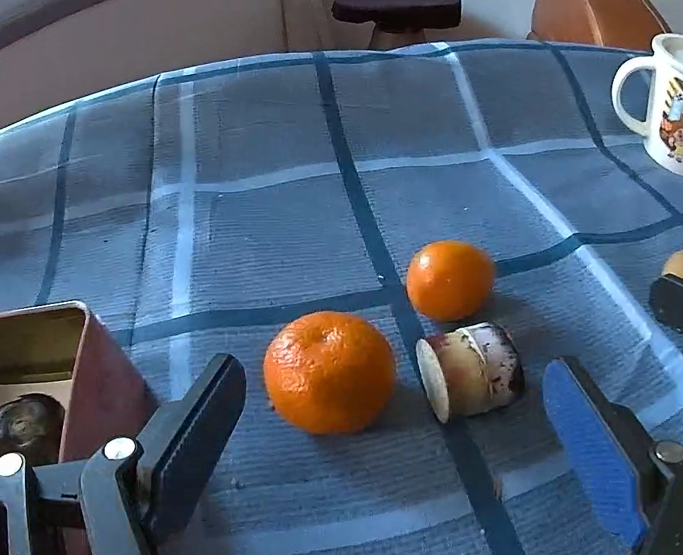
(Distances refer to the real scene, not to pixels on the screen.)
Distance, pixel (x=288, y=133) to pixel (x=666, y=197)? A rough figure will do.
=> 28 centimeters
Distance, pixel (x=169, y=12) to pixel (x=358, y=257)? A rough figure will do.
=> 160 centimeters
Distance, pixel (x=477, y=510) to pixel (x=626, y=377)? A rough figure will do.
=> 9 centimeters
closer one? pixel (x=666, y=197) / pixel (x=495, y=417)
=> Pixel (x=495, y=417)
